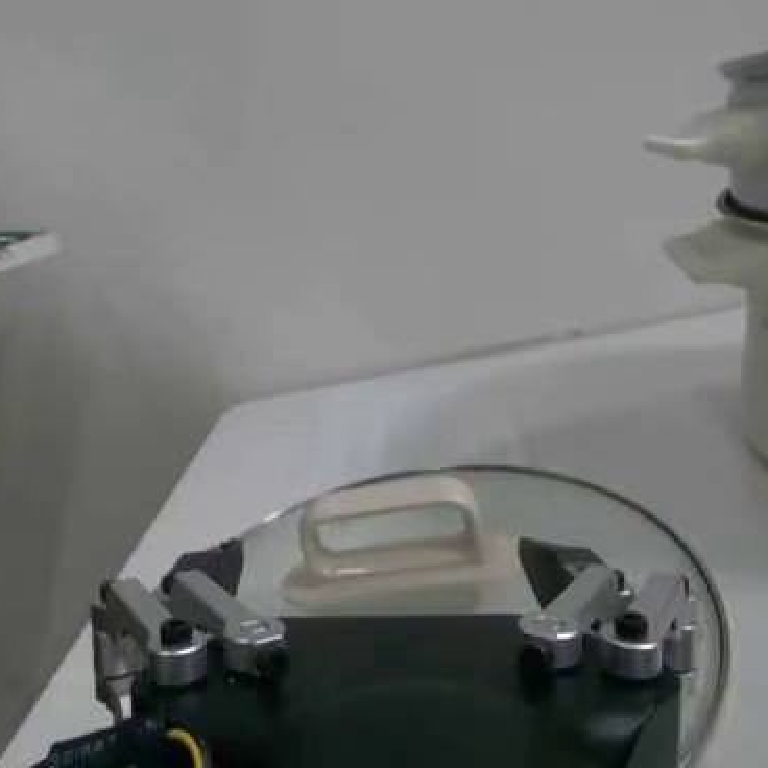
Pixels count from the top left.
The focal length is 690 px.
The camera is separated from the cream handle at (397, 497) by 13 in.
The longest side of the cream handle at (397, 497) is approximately 3 in.
